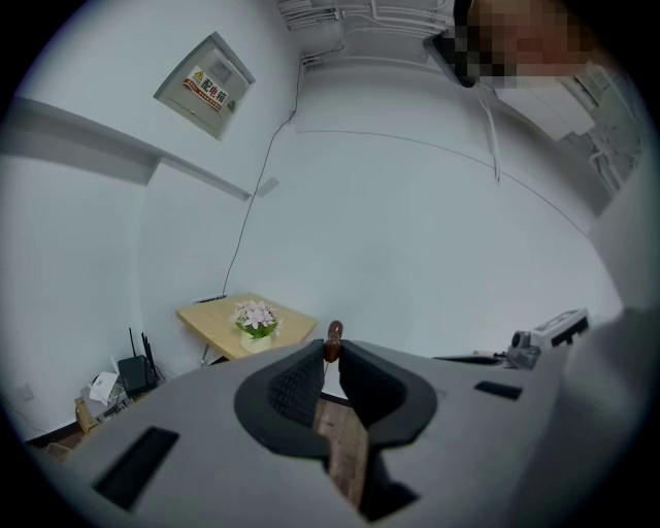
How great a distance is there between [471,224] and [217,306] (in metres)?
1.69

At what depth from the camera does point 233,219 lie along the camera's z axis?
3.309 feet

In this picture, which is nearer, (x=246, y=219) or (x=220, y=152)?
(x=220, y=152)

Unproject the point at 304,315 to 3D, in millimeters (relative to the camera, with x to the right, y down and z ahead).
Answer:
(-176, 371, 1058)

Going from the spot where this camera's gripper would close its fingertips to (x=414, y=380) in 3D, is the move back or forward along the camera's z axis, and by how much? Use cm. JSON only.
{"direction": "back", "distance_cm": 6.0}

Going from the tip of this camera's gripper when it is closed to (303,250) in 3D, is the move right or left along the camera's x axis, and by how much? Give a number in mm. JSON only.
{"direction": "left", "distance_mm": 189}

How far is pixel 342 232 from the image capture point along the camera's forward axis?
1.01 metres

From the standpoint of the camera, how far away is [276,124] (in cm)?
99.2

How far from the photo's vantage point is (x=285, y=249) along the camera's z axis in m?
1.11

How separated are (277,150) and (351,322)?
141.2 centimetres

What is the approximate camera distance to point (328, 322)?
1.03m

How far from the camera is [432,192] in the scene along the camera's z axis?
0.88m

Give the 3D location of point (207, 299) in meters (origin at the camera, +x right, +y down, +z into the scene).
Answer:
(-0.869, 0.264, 0.930)

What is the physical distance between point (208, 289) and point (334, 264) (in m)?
0.91

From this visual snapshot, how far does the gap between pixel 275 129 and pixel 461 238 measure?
5.282 feet

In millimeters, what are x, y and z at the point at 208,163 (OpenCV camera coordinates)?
(-658, -542, 636)

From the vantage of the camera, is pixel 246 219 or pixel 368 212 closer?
pixel 368 212

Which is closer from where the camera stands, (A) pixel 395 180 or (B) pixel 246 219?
(A) pixel 395 180

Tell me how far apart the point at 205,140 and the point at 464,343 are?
2.01 meters

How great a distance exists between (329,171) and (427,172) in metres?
0.69

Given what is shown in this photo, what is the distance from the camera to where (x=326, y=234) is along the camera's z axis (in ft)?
3.40

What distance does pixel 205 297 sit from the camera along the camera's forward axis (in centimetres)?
91.2

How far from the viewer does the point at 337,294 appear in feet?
3.33

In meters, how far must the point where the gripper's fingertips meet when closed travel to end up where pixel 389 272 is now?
0.91

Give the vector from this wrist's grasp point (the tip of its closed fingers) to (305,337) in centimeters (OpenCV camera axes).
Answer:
(-14.1, 36.5, 70.1)
